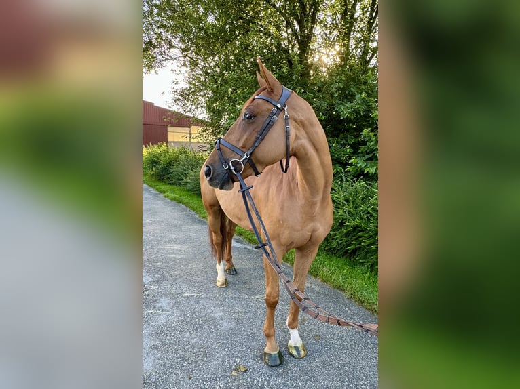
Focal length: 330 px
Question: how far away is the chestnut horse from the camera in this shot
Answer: 235 centimeters

